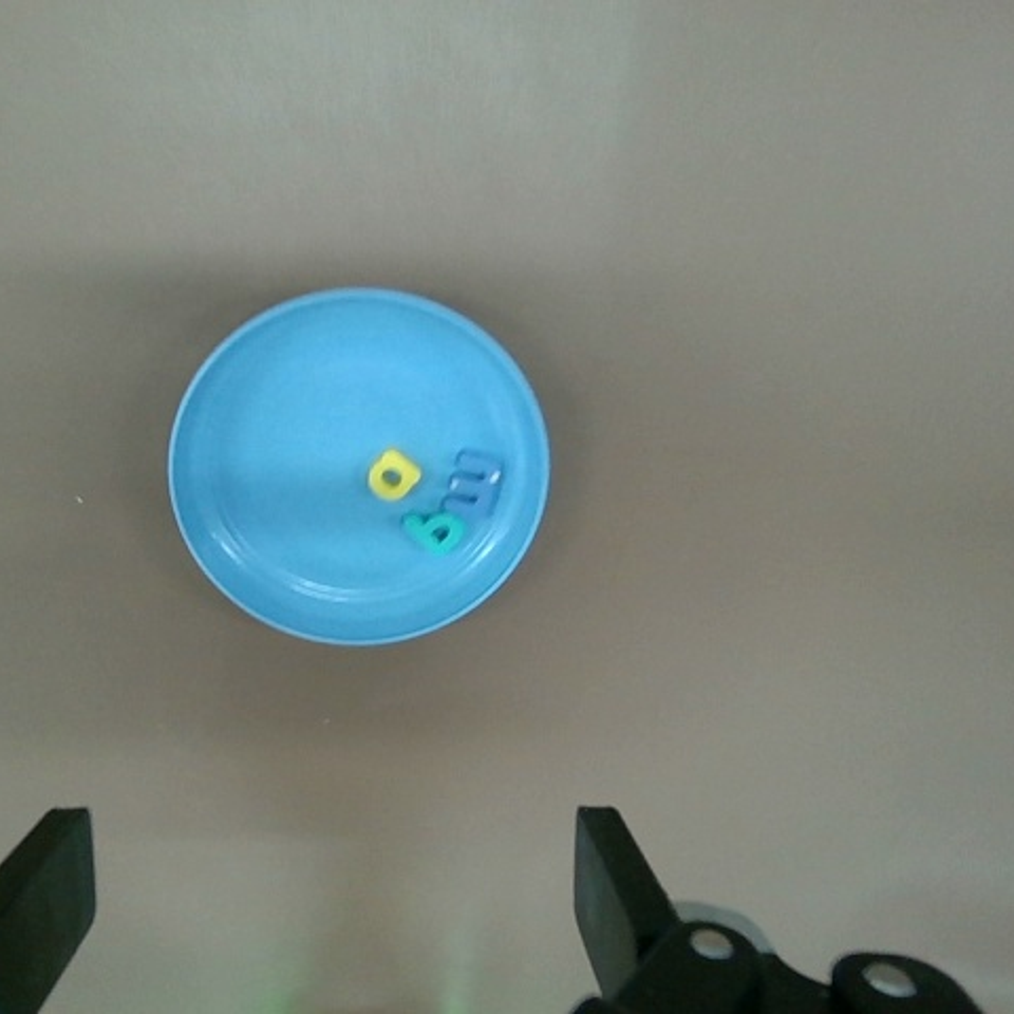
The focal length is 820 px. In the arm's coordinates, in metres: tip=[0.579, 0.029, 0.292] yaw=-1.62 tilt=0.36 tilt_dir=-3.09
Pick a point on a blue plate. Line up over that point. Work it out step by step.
Blue plate: at (336, 379)
Going straight down, the gripper lands at: (345, 396)
Gap right in the picture ≈ -0.004 m
Gap up in the picture ≈ 0.010 m
Picture right, in the arm's axes = (cos(yaw), sin(yaw)) = (cos(-1.62), sin(-1.62)) = (-0.049, -0.999)
Picture up, in the arm's axes = (-sin(yaw), cos(yaw)) = (0.999, -0.049)
Move = gap right × picture right + gap up × picture up = -0.004 × (-0.049, -0.999) + 0.010 × (0.999, -0.049) = (0.010, 0.004) m
Target = tip + move = (0.579, 0.029) + (0.010, 0.004) = (0.589, 0.033) m
Length of the move = √(0.010² + 0.004²) = 0.011 m
Lined up already (within 0.02 m)? 0.011 < 0.02, so yes
